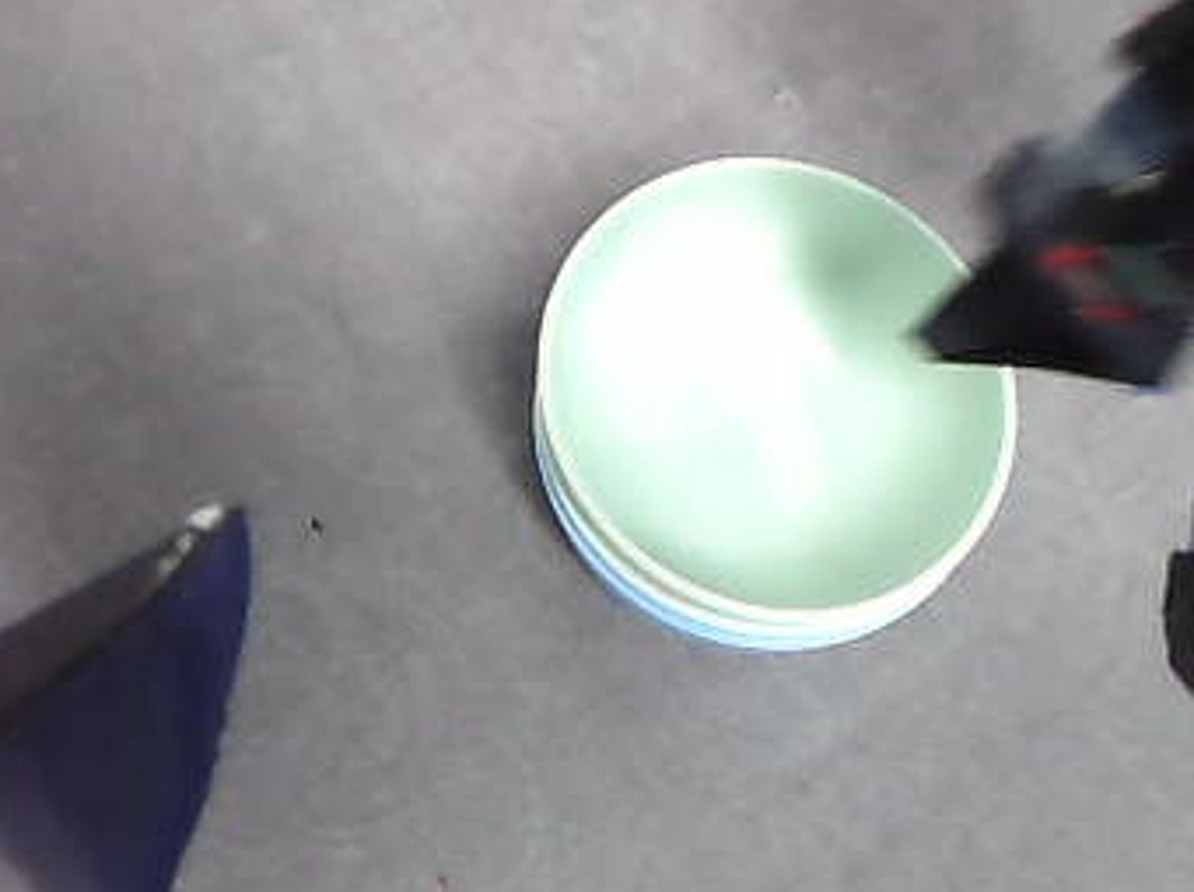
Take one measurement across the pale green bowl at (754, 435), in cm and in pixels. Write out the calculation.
Actual size ≈ 14.3 cm
Edge pixels: (541, 361), (1013, 423)
Apparent size = √((1013 − 541)² + (423 − 361)²) = 476 px
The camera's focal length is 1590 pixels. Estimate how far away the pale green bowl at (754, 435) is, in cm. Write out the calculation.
Depth = focal length × actual size ÷ apparent size = 1590 × 14.3 ÷ 476 = 47.8 cm
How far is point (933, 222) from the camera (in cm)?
58.7
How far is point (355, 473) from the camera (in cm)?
50.1
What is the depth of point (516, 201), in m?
0.564
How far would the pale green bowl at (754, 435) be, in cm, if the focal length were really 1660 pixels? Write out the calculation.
Depth = focal length × actual size ÷ apparent size = 1660 × 14.3 ÷ 476 = 49.9 cm
